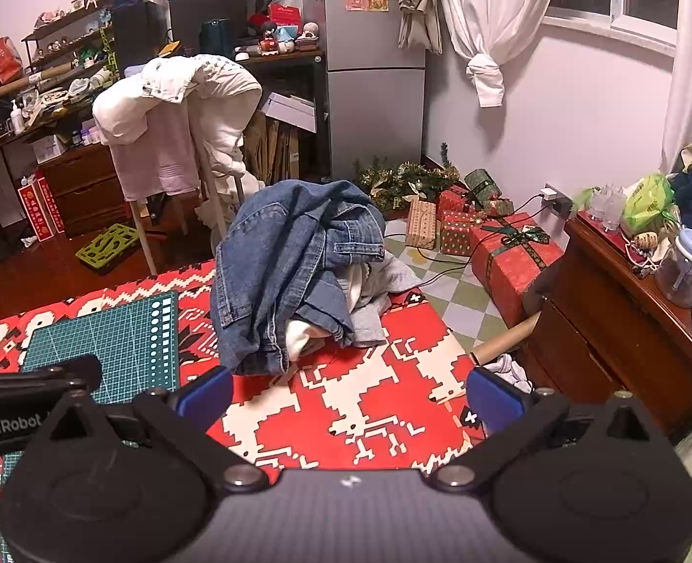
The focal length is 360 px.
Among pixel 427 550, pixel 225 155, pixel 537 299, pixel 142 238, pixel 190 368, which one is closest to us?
pixel 427 550

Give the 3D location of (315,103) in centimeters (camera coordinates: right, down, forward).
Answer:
(-14.8, -86.0, 160.8)

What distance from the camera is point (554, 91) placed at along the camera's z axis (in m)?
0.971

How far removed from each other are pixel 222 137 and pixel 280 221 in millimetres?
814

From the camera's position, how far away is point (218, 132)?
1.012 metres

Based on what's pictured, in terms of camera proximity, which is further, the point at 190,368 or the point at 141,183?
the point at 141,183

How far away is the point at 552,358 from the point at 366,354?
0.663m

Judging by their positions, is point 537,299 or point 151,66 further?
point 537,299

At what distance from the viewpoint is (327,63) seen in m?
1.432

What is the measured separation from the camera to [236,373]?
0.357 meters

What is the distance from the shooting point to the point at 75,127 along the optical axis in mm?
1434

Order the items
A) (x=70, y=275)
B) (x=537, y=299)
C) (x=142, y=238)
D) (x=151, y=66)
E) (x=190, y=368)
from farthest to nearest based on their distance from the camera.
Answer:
(x=70, y=275) > (x=142, y=238) > (x=537, y=299) > (x=151, y=66) > (x=190, y=368)

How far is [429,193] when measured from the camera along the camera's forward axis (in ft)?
5.464

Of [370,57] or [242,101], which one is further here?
[370,57]

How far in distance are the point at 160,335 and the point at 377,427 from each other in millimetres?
316

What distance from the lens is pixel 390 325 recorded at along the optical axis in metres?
0.454

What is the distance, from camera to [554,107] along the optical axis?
3.290 feet

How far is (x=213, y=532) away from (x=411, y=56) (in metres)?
1.861

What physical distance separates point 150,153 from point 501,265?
1.128 meters

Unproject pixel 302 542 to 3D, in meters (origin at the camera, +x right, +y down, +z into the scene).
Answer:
(-0.006, 0.036, 0.040)

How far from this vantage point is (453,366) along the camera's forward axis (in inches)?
15.66

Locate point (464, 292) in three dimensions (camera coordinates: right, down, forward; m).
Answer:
(0.408, 0.036, 1.208)

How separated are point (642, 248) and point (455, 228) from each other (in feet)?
2.646
